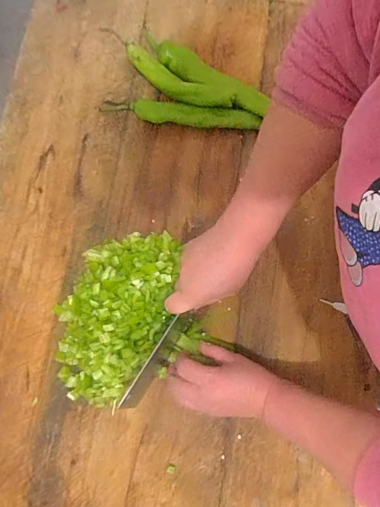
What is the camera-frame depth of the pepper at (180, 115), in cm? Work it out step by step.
Edge pixels: (102, 107), (261, 123)
True size across the line of sight ≈ 23.9 cm
Apparent size = √((261 − 102)² + (123 − 107)²) = 160 px
Focal length ≈ 360 px
Depth = focal length × true size / apparent size = 360 × 23.9 / 160 = 53.8 cm
